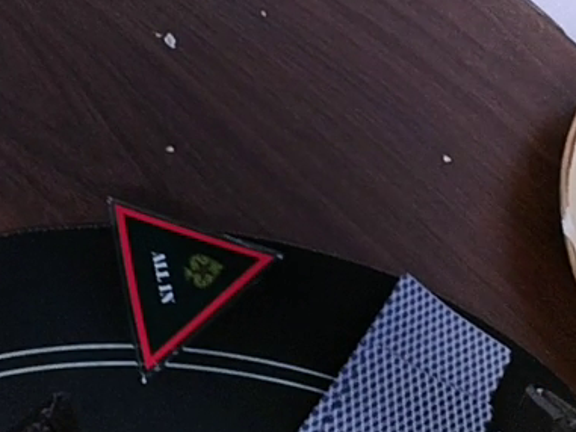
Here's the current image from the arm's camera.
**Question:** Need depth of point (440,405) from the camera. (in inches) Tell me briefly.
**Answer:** It's about 7.4 in away.

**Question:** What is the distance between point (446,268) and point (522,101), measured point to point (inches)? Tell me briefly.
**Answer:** Roughly 4.1 in in a straight line.

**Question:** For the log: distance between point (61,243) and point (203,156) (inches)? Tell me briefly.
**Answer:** Estimated: 2.7 in.

